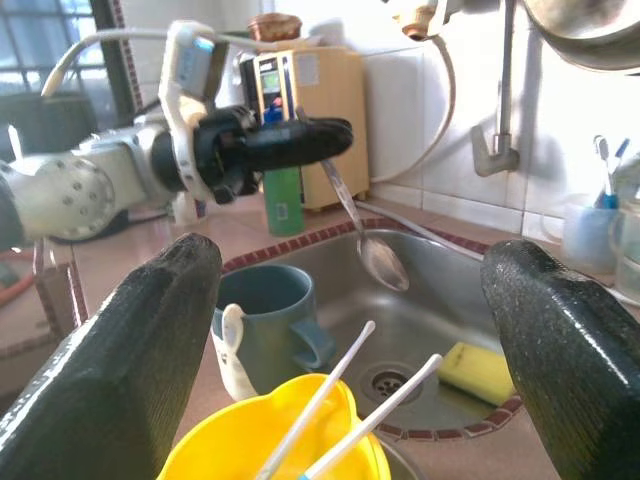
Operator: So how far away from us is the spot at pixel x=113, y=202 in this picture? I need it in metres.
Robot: 0.290 m
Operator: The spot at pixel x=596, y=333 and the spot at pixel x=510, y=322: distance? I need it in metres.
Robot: 0.024 m
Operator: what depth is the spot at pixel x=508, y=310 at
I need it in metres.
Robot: 0.085 m
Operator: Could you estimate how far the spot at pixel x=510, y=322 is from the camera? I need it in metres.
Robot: 0.084 m
